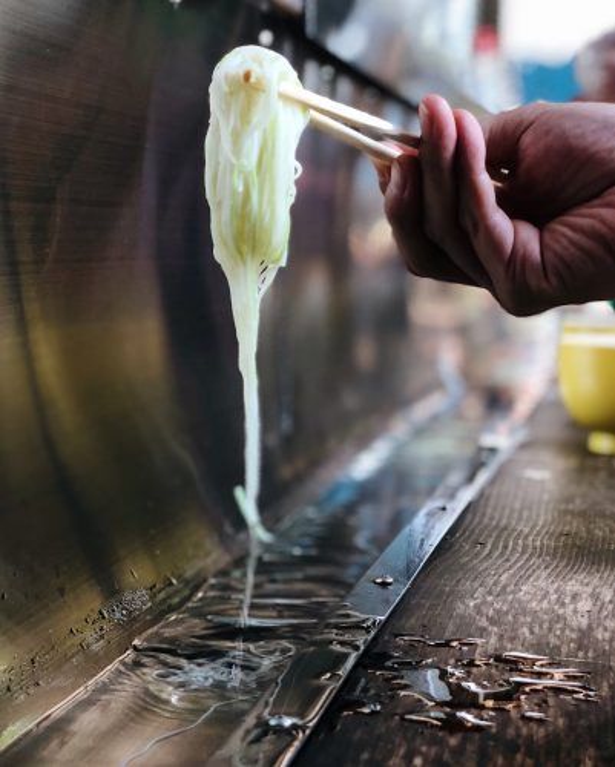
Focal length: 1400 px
For this image, determine the depth of pixel [494, 649]. Answer: 413 mm
Give the depth of the white noodles at [252, 207] relative to the camera. Answer: 456 mm
Guess how far the chopsticks at [351, 125] is from the lens. Answer: 458 mm
